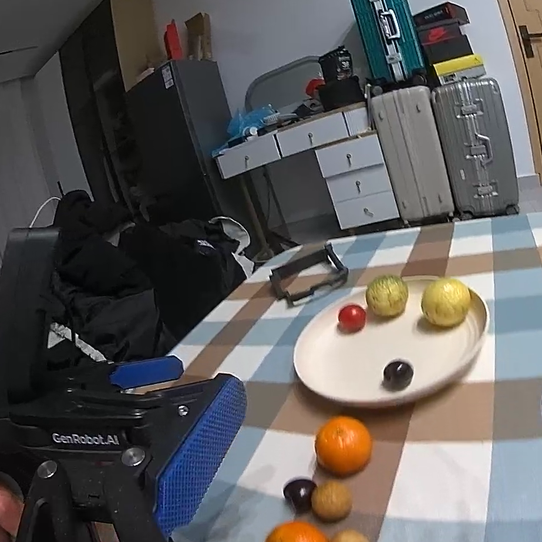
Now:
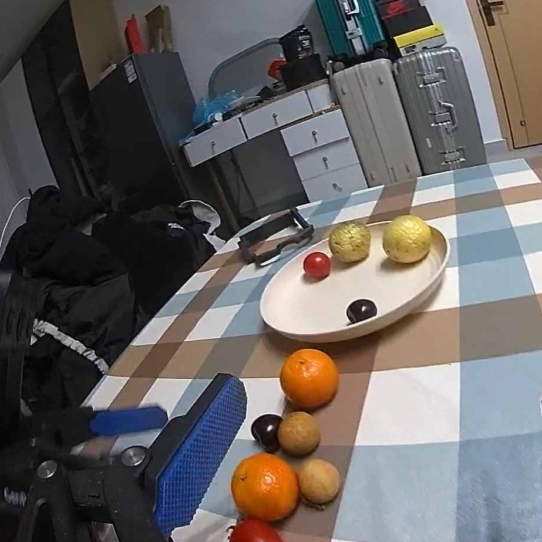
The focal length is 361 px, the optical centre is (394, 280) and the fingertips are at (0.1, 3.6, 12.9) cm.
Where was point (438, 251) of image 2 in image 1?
[476, 317]
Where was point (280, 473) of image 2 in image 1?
out of view
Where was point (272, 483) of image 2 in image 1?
out of view
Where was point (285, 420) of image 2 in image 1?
[319, 488]
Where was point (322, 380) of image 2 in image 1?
[357, 450]
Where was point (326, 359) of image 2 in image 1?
[361, 429]
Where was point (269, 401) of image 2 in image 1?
[301, 460]
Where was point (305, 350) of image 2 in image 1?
[341, 419]
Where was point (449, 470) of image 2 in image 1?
out of view
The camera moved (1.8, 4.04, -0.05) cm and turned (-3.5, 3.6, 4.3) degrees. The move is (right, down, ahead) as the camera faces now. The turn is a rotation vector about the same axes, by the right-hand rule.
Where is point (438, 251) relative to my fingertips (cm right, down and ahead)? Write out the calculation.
Same point in image 1: (476, 317)
Lens distortion: small
Without the rotation = (476, 317) rotated by (3.5, -3.6, -4.3) degrees = (454, 289)
Shift in y = 289 - 251 = 38 px
Pixels from centre = 289 - 280 = 9 px
Depth = (focal length × move down - pixels from centre × move ahead) / shift = (361 × 4.04 - 9 × (-0.05)) / 38 = (1458.44 - (-0.45)) / 38 = 1458.89 / 38 = 38.4 cm
Right of the camera = (x - centre x) × depth / focal length = (438 - 394) × 38.4 / 361 = 4.7 cm
Down from the camera = (y - centre y) × depth / focal length = (251 - 280) × 38.4 / 361 = -3.1 cm
Offset = (right, down, depth) - fingertips = (4.7, -3.1, 38.4) - (0.1, 3.6, 12.9) = (4.6, -6.7, 25.5) cm
Between the fingers? no
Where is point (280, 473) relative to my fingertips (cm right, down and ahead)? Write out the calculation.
Same point in image 1: out of view, so can't triangulate
Estimated depth ≈ 17.6 cm
Right of the camera ≈ -6.4 cm
Down from the camera ≈ 10.9 cm
Offset = (right, down, depth) - fingertips = (-6.4, 10.9, 17.6) - (0.1, 3.6, 12.9) = (-6.5, 7.3, 4.7) cm
Between the fingers? no
